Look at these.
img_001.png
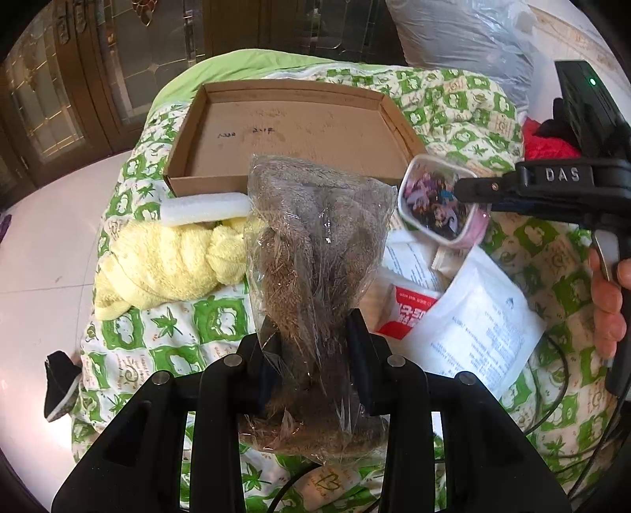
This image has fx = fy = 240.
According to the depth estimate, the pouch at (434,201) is 19cm from the camera.
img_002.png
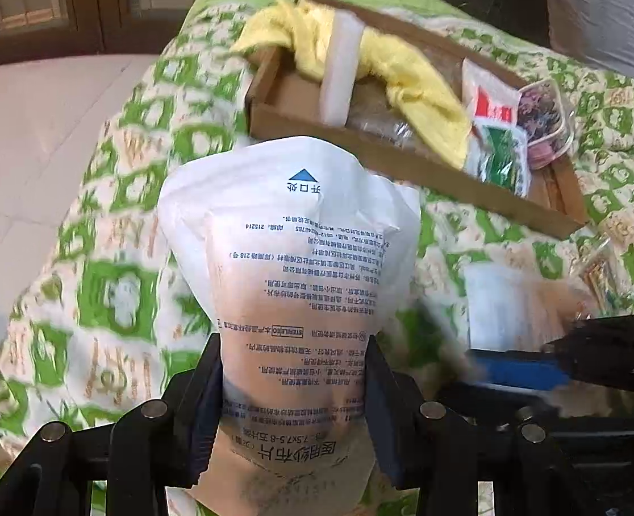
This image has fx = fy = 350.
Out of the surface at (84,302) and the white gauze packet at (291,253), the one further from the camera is the surface at (84,302).
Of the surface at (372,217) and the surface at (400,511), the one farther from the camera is the surface at (400,511).
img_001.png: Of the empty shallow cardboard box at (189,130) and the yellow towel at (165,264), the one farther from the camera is the empty shallow cardboard box.
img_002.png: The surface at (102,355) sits 14cm from the camera.
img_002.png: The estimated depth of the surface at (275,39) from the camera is 23cm.
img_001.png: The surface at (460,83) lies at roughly 28cm from the camera.
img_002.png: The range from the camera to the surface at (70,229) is 18cm.
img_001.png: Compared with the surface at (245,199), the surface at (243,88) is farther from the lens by 11cm.
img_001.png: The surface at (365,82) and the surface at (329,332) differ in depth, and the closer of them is the surface at (329,332).
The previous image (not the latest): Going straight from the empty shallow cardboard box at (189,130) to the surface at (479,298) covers 35cm.
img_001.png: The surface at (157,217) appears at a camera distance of 20cm.
